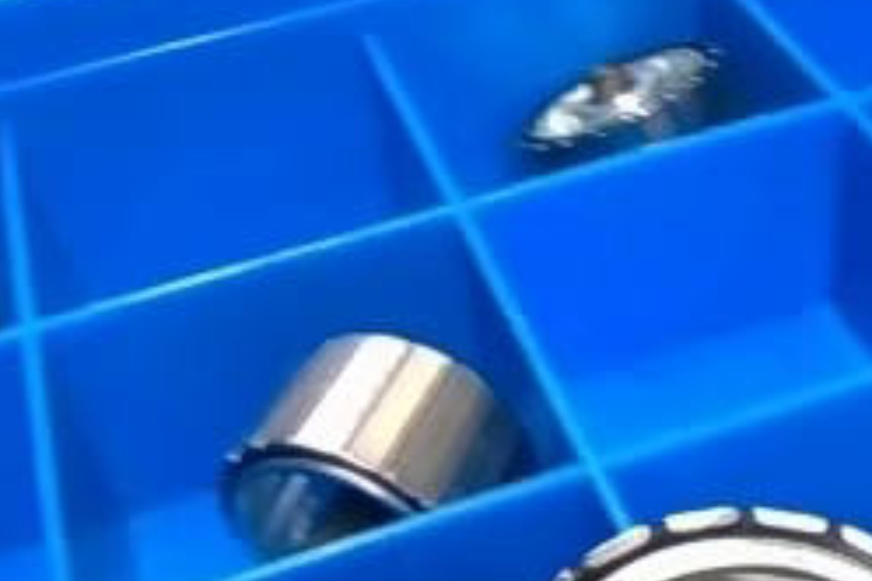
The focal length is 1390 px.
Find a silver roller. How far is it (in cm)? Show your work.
Location: (386, 428)
Endpoints: (224, 476), (487, 388)
Span in the image = √((487 - 224)² + (476 - 388)²) = 277 px
True span ≈ 3.2 cm
Distance = focal length · true span / span in the image = 1390 · 3.2 / 277 = 16.1 cm
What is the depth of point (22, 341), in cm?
16.4
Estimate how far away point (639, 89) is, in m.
0.206
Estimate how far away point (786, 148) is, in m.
0.189
